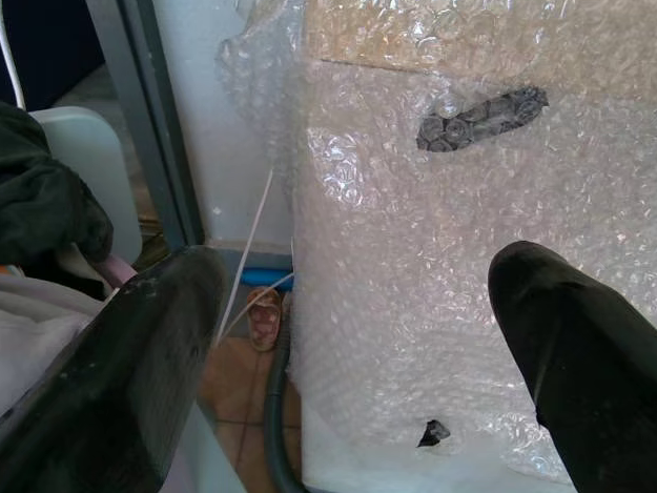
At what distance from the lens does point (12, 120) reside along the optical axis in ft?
1.10

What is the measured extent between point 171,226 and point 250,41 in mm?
801

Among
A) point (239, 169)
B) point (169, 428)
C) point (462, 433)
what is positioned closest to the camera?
point (169, 428)

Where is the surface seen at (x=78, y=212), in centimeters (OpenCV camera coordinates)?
(-17.4, -2.3, 30.0)

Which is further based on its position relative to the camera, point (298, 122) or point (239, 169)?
point (239, 169)

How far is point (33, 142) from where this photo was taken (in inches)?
13.73

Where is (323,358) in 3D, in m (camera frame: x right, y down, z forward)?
(-0.004, 0.089, 0.340)

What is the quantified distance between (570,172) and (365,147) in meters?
0.09

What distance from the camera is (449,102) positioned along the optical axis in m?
0.19

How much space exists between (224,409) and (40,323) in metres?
0.73

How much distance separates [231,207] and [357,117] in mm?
792

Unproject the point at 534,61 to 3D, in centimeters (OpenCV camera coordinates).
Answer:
(8.3, -7.5, 17.0)

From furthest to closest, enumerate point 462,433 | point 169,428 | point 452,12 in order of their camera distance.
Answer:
point 462,433 → point 452,12 → point 169,428

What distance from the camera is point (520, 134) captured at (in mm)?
186

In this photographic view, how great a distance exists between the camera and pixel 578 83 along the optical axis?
17.1 centimetres

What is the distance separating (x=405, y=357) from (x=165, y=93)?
0.69 meters

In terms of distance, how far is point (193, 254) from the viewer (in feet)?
0.30

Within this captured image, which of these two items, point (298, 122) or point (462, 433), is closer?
point (298, 122)

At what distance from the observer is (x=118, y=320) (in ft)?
0.21

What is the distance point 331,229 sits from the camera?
243 mm

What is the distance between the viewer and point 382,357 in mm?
311

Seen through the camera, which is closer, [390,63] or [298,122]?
[390,63]

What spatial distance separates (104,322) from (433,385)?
0.29 meters
